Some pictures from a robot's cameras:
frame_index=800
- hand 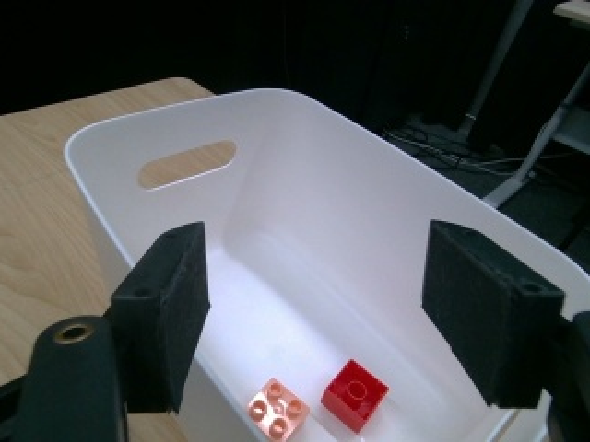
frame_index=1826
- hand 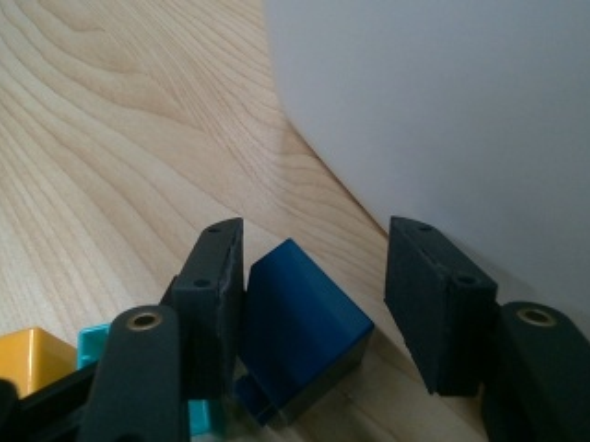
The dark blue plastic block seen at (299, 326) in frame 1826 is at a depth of 86 millimeters.
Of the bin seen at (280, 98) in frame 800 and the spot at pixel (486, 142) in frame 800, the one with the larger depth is the spot at pixel (486, 142) in frame 800.
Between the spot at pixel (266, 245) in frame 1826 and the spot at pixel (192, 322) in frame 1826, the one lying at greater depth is the spot at pixel (266, 245) in frame 1826.
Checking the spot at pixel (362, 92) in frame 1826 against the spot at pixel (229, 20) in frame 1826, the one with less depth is the spot at pixel (362, 92) in frame 1826.
